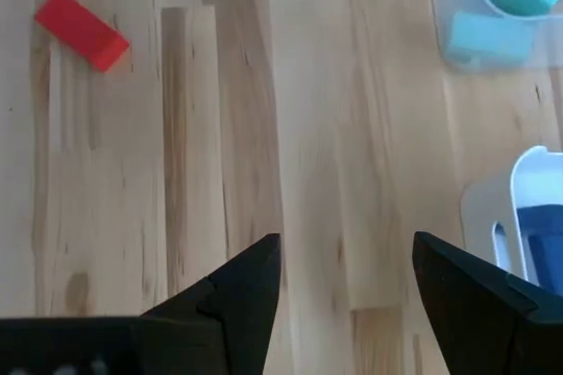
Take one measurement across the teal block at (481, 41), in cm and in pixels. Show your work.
Actual size ~ 6.7 cm
Endpoints: (448, 37), (531, 49)
Size in pixels = sqrt((531 - 448)**2 + (49 - 37)**2) = 84 px
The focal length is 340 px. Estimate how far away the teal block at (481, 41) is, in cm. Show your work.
Depth = focal length * actual size / size in pixels = 340 * 6.7 / 84 = 27.1 cm
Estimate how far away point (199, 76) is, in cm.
26.5
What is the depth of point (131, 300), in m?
0.24
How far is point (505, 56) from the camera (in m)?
0.26
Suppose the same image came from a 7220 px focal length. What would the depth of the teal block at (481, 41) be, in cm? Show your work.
Depth = focal length * actual size / size in pixels = 7220 * 6.7 / 84 = 575.9 cm
